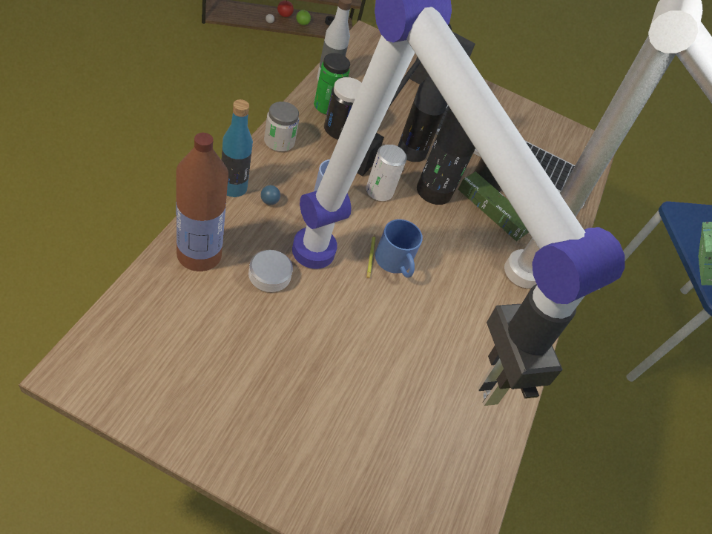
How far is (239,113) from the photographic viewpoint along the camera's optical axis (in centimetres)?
125.7

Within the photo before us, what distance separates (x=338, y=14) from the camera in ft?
5.141

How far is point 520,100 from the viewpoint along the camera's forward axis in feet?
6.091

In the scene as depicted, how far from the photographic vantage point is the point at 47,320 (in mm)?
1935

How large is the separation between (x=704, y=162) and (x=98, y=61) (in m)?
2.741

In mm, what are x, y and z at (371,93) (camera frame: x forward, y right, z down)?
(969, 24, -255)

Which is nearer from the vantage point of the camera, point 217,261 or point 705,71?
point 705,71

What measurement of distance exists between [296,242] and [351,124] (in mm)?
369

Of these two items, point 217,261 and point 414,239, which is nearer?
point 217,261

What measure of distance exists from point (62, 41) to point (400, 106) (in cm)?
167.9

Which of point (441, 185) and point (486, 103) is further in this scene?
point (441, 185)

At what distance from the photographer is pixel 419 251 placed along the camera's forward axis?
4.736 ft

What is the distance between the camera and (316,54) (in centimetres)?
296.4

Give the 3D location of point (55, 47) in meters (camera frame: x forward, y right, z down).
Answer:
(2.629, -1.200, -0.877)

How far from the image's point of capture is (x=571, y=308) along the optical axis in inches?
30.49

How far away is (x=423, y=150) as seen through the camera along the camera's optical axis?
62.30 inches

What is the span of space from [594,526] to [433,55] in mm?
1611
